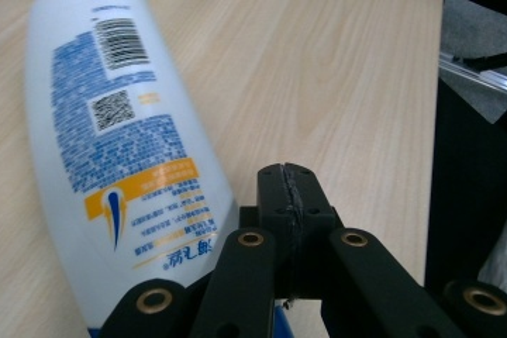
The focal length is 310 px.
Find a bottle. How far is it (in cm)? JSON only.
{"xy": [123, 161], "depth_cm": 10.6}
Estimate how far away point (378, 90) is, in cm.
17.9
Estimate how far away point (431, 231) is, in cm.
22.0
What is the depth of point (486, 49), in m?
1.33
